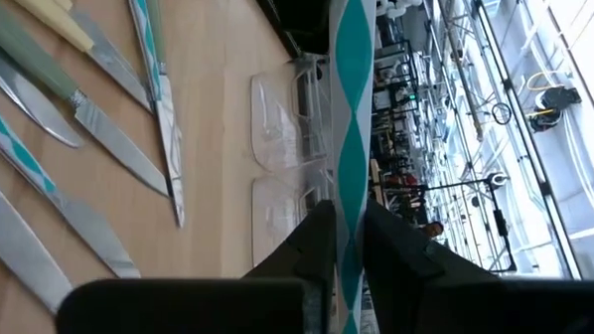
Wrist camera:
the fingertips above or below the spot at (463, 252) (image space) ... Above
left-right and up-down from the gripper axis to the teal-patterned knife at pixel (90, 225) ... Left by 152 mm; down by 55 mm
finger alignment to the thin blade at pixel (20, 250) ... Left by 159 mm; down by 45 mm
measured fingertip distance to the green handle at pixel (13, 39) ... 195 mm
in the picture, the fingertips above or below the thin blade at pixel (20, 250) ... Above
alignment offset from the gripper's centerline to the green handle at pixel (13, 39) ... Left by 169 mm; up by 54 mm
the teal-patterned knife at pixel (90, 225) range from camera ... 200 mm
